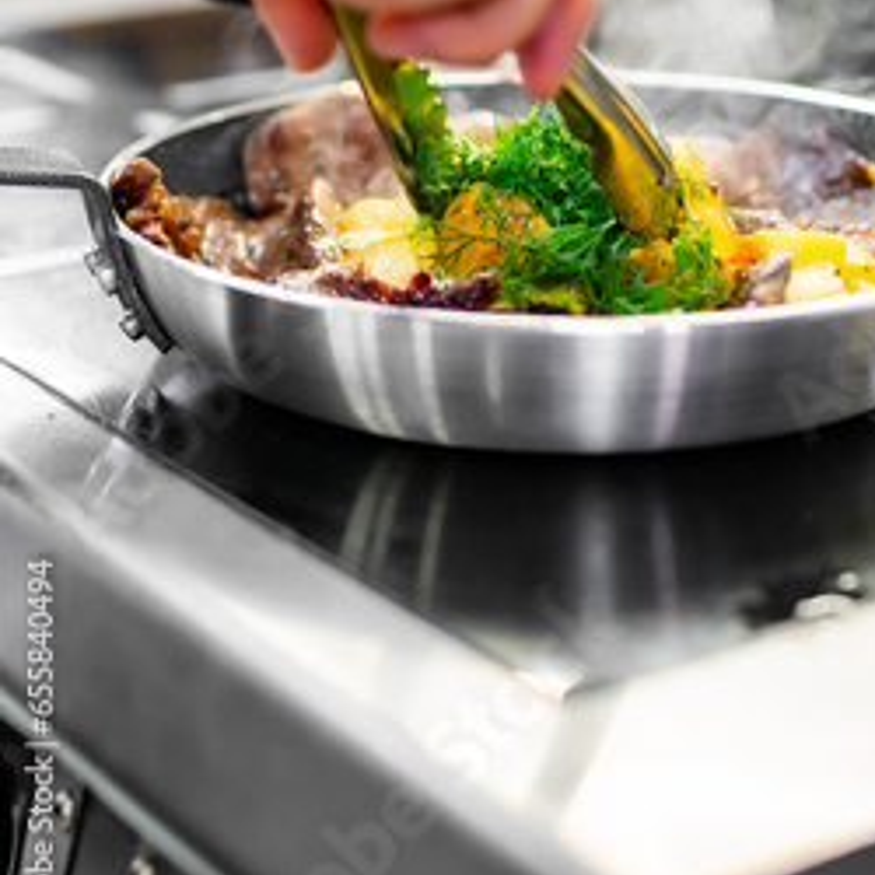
Depth of the metal tongs near column 579, row 99 from the viewer, in meters?
I'd say 0.897 meters.
Depth of the green herb garnish near column 558, row 225 from the viewer, in meters?
I'd say 0.922 meters.
Depth of pixel column 750, row 572 from the viewer, in meters?
I'd say 0.831 meters.
Depth of the pan rim near column 624, row 320 from the viewer, in meters?
I'd say 0.839 meters.
Depth of pixel column 232, row 523 from the viewer, in meters?
I'd say 0.859 meters.
Depth of pixel column 722, row 110 from the viewer, in meters?
I'd say 1.074 meters.
what depth is pixel column 869, row 369 at
Measure in meters.
The depth is 0.870 meters.
dist the metal tongs near column 579, row 99 to the pan rim near column 624, row 320, in meters?
That's roughly 0.083 meters.
